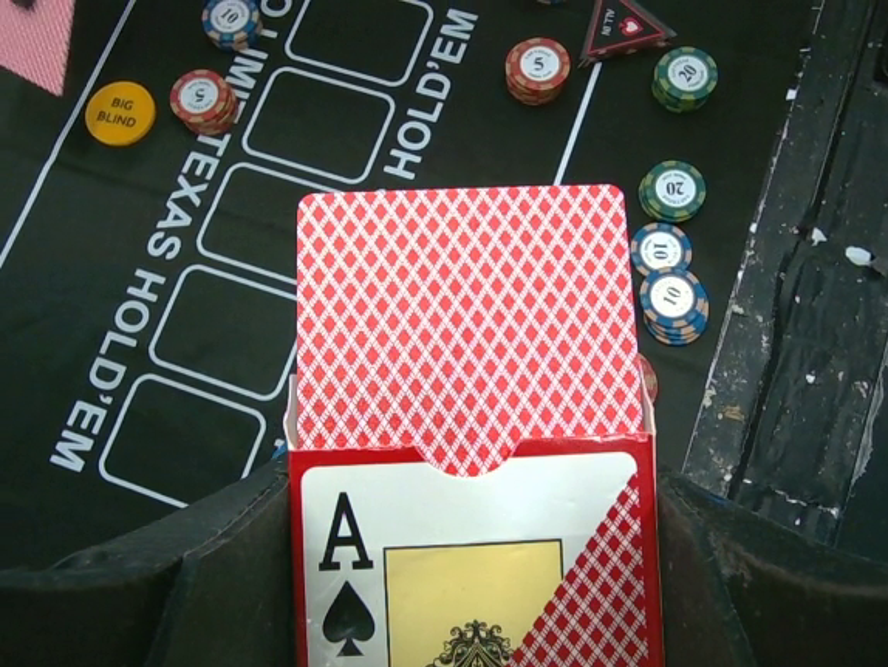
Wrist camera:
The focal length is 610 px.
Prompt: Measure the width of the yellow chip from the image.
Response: 5.1 centimeters.

